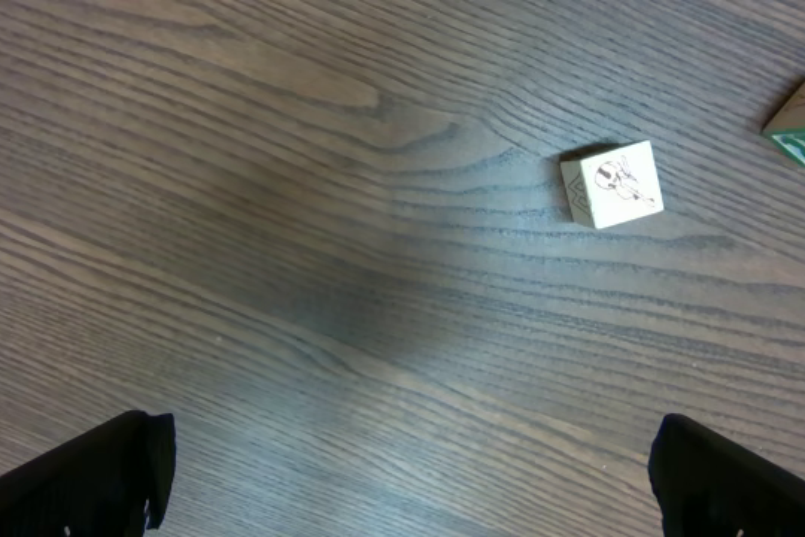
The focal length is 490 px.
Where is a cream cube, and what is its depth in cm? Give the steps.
Position in the image: (611, 184)
Edge pixels: (603, 150), (622, 222)
Size in pixels = √((622 − 603)² + (222 − 150)²) = 74 px
Real size ≈ 3.2 cm
Distance from the camera = focal length × real size / size in pixels = 490 × 3.2 / 74 = 21.2 cm
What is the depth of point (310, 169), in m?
0.235
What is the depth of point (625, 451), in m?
0.258
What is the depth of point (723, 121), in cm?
22.6
